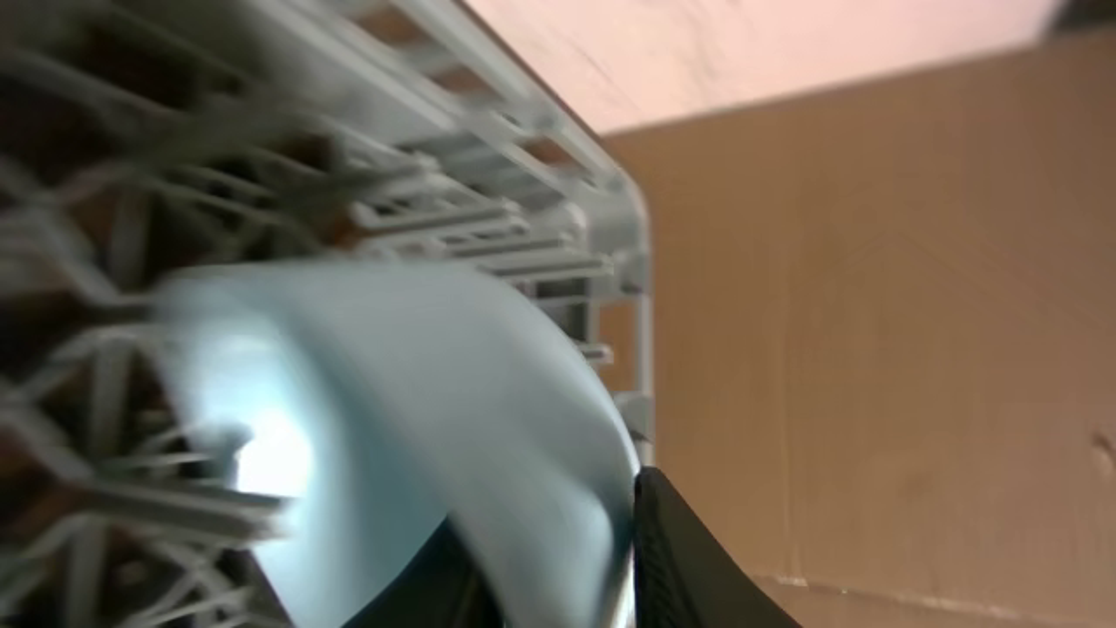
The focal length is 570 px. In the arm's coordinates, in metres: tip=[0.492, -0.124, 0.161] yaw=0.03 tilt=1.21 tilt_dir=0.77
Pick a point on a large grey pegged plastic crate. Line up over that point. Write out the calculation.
Large grey pegged plastic crate: at (192, 185)
Going straight down, the gripper lands at: (91, 488)
Gap right in the image ~ 0.011 m
Gap up in the image ~ 0.101 m
Image right, in the arm's axes = (cos(yaw), sin(yaw)) = (cos(0.03), sin(0.03)) = (1.000, 0.030)
Image up, in the arm's axes = (-sin(yaw), cos(yaw)) = (-0.030, 1.000)
Move = gap right * image right + gap up * image up = 0.011 * (1.000, 0.030) + 0.101 * (-0.030, 1.000) = (0.008, 0.101) m
New position = tip + move = (0.492, -0.124) + (0.008, 0.101) = (0.500, -0.023) m
Distance to move = sqrt(0.008**2 + 0.101**2) = 0.101 m
Lined up already (within 0.02 m)? 0.101 >= 0.02, so no
